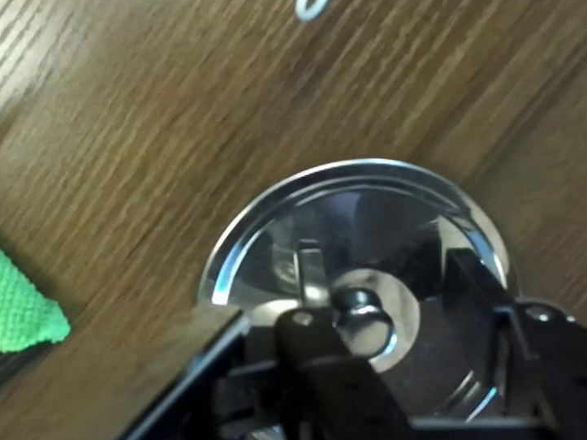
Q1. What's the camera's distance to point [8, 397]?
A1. 8 inches.

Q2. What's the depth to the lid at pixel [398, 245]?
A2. Close to 7 inches.

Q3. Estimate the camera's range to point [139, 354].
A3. Depth: 7 inches.

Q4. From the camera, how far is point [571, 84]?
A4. It's about 7 inches away.

